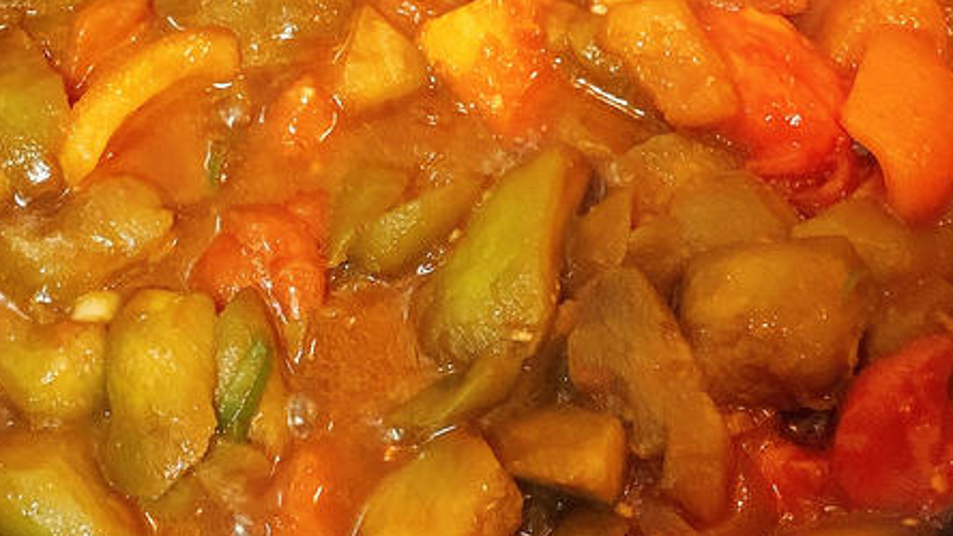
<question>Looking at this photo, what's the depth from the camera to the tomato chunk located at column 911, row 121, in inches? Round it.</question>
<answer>17 in.</answer>
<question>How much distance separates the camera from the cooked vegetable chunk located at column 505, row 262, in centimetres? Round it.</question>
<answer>41 cm.</answer>
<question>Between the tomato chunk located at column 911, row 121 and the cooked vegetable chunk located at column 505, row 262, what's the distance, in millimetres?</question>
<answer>83 mm.</answer>
